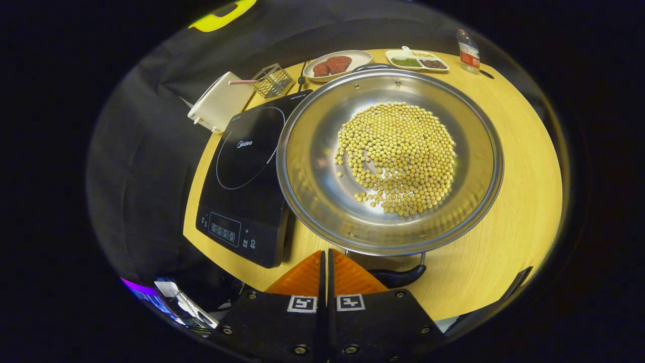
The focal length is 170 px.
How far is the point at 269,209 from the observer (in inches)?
8.82

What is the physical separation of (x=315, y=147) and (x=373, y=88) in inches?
5.76

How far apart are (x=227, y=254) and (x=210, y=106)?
18.18 inches

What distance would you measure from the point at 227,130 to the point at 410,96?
435 millimetres

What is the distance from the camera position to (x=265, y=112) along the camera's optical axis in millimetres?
308

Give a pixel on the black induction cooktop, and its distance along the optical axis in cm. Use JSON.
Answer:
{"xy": [242, 181], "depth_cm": 26.6}

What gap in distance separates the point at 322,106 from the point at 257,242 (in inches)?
10.11

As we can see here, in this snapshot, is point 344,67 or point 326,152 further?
point 344,67

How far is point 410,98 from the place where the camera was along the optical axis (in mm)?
195

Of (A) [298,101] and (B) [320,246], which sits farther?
(A) [298,101]

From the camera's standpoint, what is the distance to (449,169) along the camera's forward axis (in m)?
0.164

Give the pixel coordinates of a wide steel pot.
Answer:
[312,166]

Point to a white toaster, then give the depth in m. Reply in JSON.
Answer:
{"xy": [216, 103], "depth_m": 0.349}

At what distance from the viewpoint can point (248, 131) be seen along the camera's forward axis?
0.310 m

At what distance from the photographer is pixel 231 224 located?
0.251 m

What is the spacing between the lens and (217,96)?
1.115 feet

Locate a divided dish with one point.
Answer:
(415, 62)

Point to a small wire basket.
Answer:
(272, 81)

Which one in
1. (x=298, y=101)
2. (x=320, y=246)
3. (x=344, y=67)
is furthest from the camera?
(x=344, y=67)

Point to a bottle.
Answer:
[468, 50]

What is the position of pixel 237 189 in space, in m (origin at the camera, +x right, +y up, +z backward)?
(-0.156, -0.009, -0.266)

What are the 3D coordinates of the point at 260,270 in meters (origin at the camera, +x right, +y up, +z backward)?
(-0.118, -0.183, -0.250)

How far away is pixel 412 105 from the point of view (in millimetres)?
200
